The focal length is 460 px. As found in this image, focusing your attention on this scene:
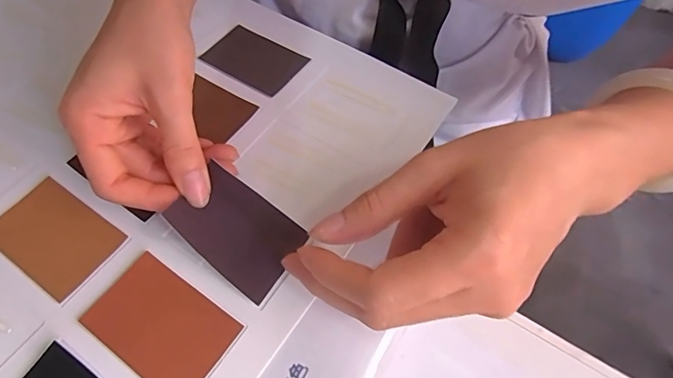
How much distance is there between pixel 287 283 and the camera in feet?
0.788

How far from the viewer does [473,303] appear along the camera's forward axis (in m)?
0.182

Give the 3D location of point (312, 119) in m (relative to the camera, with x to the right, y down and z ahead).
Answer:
(-0.017, -0.047, 0.305)

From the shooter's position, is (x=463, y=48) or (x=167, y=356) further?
(x=463, y=48)

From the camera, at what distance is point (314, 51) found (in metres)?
0.339

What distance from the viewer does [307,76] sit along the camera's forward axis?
32.5 cm

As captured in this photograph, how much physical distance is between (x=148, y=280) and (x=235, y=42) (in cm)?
19.3

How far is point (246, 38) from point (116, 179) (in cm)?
16.7

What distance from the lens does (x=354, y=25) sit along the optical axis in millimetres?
348

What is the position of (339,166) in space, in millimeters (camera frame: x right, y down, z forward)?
(0, -14, 286)

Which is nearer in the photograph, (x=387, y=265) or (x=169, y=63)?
(x=387, y=265)

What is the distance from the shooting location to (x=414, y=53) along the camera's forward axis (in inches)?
13.73

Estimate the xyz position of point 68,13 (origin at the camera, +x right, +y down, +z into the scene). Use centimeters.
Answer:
(-20.3, -13.4, 32.2)

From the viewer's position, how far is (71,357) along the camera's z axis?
203 mm

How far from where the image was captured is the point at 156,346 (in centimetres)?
21.4

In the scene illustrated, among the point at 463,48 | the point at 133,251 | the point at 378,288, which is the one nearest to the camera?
the point at 378,288

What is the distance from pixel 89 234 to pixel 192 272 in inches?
2.47

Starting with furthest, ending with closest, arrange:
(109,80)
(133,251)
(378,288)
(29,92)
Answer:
(29,92), (133,251), (109,80), (378,288)

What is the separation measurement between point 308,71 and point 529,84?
20.1 cm

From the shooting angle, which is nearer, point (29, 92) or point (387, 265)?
point (387, 265)

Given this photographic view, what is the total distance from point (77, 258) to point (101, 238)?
0.016 m

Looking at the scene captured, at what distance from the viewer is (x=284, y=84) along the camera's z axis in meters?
0.317

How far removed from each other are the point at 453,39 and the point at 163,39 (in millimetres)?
221
